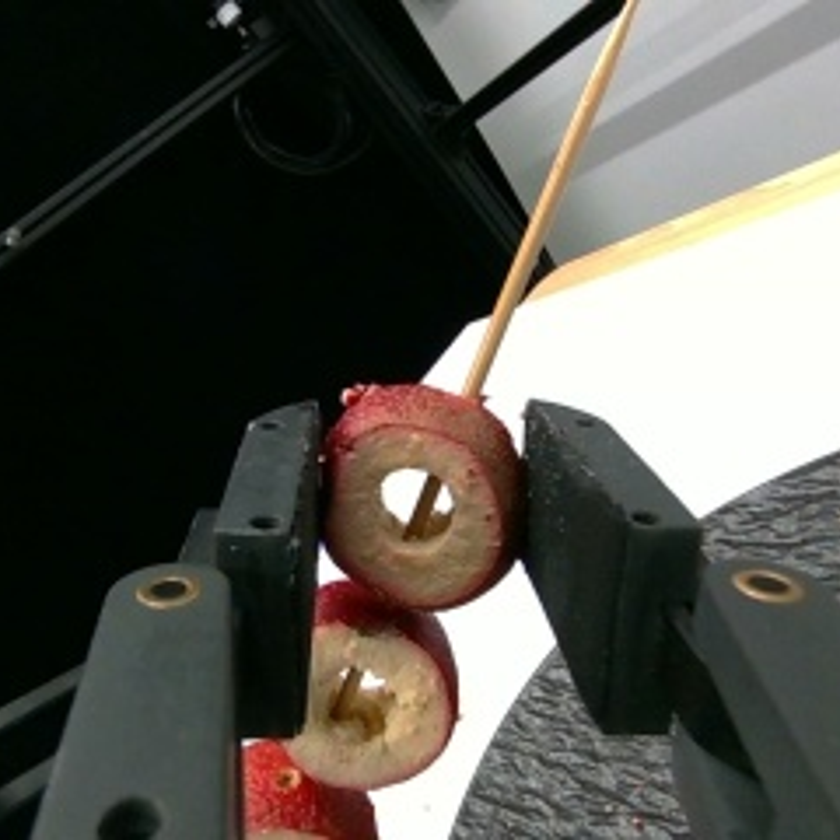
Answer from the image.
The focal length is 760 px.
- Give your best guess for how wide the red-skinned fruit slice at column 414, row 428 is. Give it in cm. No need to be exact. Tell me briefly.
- I'd estimate 2 cm.
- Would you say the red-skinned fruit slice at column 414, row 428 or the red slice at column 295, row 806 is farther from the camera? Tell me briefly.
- My answer is the red slice.
